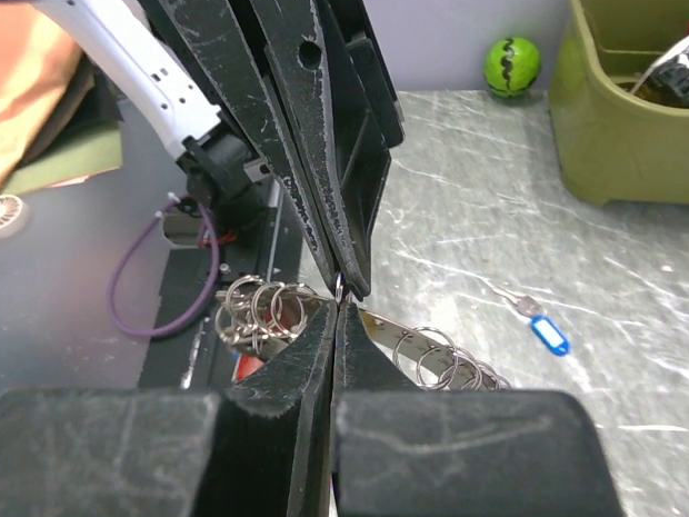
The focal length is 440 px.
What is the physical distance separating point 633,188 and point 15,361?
0.74 m

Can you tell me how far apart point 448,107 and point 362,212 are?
0.56 metres

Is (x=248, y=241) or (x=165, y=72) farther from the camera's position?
(x=248, y=241)

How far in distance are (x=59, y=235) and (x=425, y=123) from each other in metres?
0.53

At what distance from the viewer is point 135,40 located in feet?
1.33

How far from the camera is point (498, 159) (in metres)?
0.60

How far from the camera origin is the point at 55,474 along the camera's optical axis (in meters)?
0.03

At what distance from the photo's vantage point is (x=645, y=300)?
1.567ft

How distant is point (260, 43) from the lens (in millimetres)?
147

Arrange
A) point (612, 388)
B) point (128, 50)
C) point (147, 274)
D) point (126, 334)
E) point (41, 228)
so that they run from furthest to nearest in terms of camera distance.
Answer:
point (41, 228)
point (147, 274)
point (126, 334)
point (612, 388)
point (128, 50)

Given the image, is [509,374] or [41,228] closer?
[509,374]

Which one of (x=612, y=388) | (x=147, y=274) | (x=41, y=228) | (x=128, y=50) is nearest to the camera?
(x=128, y=50)

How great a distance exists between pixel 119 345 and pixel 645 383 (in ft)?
1.84

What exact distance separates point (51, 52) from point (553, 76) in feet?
2.59

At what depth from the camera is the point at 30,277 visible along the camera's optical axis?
551 mm

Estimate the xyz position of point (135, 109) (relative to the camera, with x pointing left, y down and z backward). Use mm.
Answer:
(341, -242, -711)

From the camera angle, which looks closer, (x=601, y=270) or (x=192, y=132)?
(x=192, y=132)

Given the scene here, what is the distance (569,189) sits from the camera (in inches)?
22.13

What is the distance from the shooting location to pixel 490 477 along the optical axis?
0.097ft

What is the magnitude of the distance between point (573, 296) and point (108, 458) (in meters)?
0.53

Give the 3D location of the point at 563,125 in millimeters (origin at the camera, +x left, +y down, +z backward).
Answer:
(-283, -172, -551)

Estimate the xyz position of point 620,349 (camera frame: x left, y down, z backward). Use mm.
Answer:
(-291, 96, -451)

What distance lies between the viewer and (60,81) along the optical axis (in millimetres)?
725
